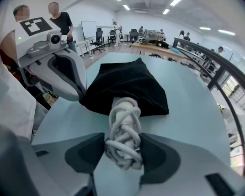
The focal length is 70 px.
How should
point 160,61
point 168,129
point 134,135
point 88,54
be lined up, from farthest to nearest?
point 88,54 > point 160,61 > point 168,129 > point 134,135

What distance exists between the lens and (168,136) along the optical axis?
0.153 meters

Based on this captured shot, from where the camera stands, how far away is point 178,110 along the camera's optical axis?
0.661ft

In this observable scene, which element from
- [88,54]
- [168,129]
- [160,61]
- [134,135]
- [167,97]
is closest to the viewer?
[134,135]

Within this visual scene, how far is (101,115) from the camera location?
194 mm

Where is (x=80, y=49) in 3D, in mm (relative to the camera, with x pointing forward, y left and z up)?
(2426, 1879, 2167)

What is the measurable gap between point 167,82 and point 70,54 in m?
0.370

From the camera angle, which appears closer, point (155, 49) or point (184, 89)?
point (184, 89)

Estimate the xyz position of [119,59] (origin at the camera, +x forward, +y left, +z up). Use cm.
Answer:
(44.7, 2.1, 26.9)

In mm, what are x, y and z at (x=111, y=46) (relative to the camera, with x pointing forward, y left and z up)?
(4033, 724, 3472)

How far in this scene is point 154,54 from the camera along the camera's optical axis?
7.872 ft

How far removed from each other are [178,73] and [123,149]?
0.510 meters

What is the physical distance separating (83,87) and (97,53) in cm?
388.0

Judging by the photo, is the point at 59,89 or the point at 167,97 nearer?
the point at 59,89

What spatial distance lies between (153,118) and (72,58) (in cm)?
24.6

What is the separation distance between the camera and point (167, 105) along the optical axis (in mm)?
201

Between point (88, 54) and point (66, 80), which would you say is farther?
point (88, 54)

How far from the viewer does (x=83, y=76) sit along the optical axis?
0.107 m

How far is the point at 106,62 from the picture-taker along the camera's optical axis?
16.33 inches

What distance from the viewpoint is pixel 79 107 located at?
21.0 cm

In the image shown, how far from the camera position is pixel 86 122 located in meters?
0.180

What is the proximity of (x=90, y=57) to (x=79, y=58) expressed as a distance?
11.154 feet

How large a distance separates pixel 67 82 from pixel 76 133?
14.8 cm
